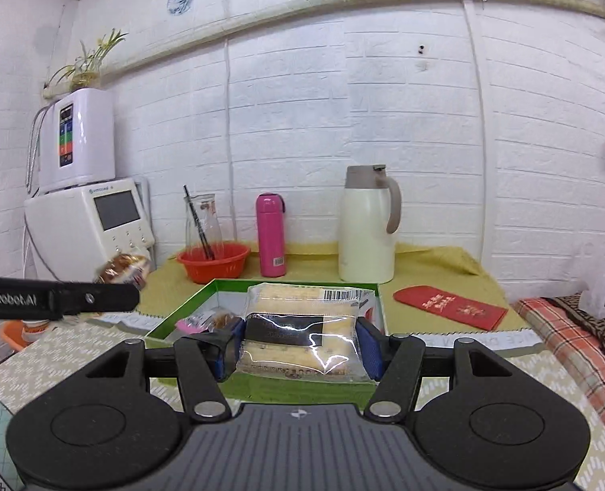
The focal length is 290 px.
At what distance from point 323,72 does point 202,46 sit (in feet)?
1.277

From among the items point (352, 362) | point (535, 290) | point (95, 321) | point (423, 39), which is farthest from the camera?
point (535, 290)

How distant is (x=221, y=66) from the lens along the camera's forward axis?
724mm

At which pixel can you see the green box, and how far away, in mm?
(218,287), 519 mm

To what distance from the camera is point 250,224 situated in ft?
2.693

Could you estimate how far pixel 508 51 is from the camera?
0.547 metres

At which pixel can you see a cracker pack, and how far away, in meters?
(299, 329), 0.133 meters

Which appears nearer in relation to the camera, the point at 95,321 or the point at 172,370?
the point at 172,370

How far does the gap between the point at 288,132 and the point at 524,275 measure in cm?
78.0

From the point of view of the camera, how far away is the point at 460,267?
68.1cm

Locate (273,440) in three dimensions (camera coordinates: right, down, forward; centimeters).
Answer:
(-0.5, 3.6, 4.7)

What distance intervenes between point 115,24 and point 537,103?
1434mm

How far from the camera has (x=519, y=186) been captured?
2.096 feet

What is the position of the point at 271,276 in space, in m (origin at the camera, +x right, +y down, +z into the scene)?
(-0.076, 0.077, 0.739)

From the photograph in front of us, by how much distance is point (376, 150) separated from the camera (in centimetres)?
70.9

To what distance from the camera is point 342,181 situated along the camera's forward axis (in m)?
0.744

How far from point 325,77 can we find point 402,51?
0.220m

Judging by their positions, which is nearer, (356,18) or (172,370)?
(172,370)

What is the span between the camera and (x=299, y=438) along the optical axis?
4.8cm
